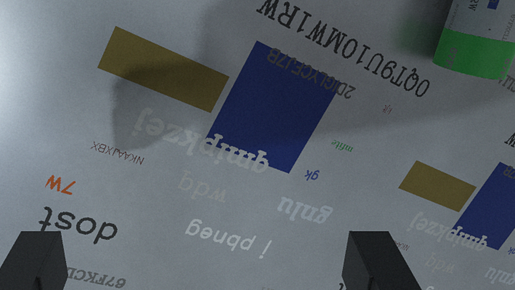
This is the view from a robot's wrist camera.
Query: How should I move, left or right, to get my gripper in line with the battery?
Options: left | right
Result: right
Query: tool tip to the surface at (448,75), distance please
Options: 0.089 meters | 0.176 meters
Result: 0.176 meters
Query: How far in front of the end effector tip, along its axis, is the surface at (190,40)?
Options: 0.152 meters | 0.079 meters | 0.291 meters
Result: 0.079 meters
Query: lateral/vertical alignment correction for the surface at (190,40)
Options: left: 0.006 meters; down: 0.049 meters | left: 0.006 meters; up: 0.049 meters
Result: left: 0.006 meters; up: 0.049 meters
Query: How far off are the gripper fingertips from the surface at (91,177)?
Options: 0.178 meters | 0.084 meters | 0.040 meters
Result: 0.084 meters
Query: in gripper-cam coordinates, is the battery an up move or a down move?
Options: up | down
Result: up
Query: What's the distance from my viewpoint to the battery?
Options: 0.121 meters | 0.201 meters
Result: 0.201 meters
